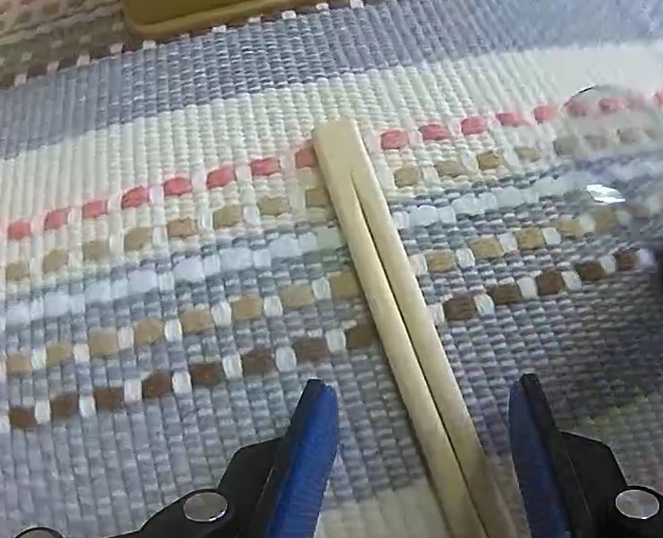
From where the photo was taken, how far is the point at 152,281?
149mm

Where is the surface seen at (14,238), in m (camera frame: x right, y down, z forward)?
(-0.096, -0.008, 0.157)

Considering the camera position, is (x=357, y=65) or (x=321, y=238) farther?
(x=357, y=65)

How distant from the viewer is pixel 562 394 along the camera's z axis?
0.133m

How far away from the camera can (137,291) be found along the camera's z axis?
0.148 meters

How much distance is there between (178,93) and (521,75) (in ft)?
0.381

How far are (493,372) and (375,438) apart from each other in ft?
0.109

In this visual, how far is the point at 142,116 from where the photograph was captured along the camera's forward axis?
0.177 m

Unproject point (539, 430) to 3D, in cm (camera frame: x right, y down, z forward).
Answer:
(3.6, 2.9, 9.6)

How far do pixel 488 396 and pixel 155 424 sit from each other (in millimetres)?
80

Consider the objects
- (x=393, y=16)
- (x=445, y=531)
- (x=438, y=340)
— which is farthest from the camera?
(x=393, y=16)

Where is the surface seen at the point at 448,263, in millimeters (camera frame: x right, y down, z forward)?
(31, -1, 150)

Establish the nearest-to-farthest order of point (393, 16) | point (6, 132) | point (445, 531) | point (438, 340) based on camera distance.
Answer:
1. point (445, 531)
2. point (438, 340)
3. point (6, 132)
4. point (393, 16)

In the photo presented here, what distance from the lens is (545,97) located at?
0.180 m

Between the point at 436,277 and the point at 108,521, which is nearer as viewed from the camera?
the point at 108,521

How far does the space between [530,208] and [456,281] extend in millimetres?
33

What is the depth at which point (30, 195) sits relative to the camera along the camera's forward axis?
16.3 centimetres

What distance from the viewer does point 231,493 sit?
0.281ft

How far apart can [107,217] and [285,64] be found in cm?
7.7

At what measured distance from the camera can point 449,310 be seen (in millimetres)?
144

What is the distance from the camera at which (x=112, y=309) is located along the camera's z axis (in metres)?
0.146

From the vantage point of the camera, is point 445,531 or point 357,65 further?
point 357,65
